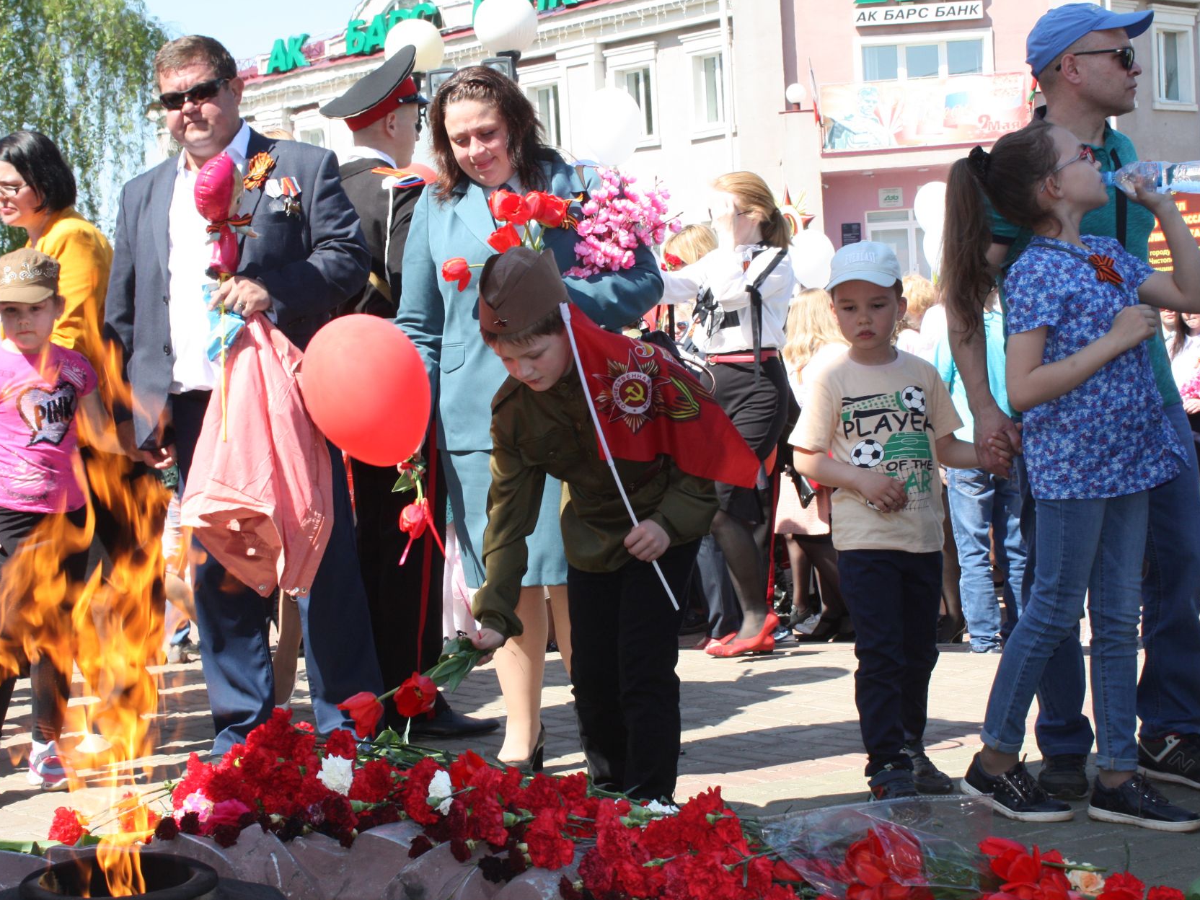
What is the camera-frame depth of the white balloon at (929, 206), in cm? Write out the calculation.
Edges: (930, 181), (928, 230)
Real size across the view ≈ 35.5 cm
Size in the image = √((930 - 928)² + (230 - 181)²) = 49 px
Focal length ≈ 1490 px
Depth = focal length × real size / size in the image = 1490 × 35.5 / 49 = 1079.5 cm
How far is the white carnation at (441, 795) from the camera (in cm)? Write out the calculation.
Edges: (440, 769), (440, 813)
Real size across the view ≈ 10.9 cm
Size in the image = 813 - 769 = 44 px
Depth = focal length × real size / size in the image = 1490 × 10.9 / 44 = 369.1 cm
